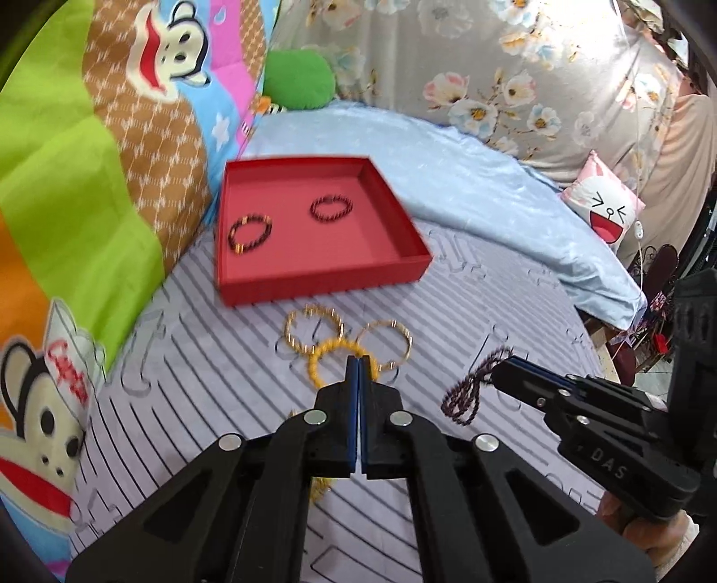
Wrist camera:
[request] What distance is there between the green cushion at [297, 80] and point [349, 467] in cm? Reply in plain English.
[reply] I'd say 106.6 cm.
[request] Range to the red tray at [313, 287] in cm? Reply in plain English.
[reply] The red tray at [313, 287] sits about 29.0 cm away.
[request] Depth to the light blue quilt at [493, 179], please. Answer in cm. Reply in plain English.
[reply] Depth: 74.7 cm.
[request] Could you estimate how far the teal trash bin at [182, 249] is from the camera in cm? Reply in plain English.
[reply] I don't see the teal trash bin anywhere in the frame.
